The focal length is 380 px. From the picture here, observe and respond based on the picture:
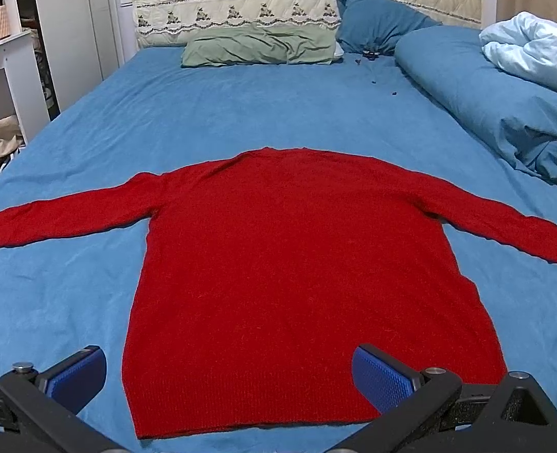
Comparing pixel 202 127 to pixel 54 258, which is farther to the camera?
pixel 202 127

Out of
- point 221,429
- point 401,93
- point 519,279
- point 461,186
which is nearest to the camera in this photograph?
point 221,429

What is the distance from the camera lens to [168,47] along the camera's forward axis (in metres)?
1.604

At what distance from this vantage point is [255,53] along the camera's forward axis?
53.45 inches

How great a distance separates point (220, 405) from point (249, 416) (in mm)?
29

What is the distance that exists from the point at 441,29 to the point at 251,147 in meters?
0.959

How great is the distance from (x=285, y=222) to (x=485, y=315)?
0.302 m

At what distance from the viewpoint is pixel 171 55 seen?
1481mm

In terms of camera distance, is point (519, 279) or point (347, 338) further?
point (519, 279)

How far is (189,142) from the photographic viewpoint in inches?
31.15

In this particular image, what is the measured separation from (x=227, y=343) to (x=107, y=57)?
5.747ft

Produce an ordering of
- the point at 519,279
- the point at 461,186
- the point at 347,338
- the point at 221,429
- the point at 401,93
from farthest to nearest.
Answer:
the point at 401,93 > the point at 461,186 > the point at 519,279 > the point at 347,338 > the point at 221,429

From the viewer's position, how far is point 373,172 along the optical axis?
0.678m

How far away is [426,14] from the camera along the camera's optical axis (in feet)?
5.107

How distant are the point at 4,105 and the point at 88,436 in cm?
133.6

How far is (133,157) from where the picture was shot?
0.735 m

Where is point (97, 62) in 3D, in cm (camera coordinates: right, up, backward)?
(-81.2, 79.0, -153.0)

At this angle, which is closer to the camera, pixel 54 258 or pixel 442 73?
pixel 54 258

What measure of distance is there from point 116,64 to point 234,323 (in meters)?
1.802

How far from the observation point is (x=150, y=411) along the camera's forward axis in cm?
30.9

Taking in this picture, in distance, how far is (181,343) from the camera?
0.375 m

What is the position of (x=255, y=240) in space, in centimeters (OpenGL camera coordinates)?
(-3.1, -1.8, -51.4)

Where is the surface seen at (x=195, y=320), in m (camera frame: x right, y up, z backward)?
(-0.089, -0.103, -0.401)
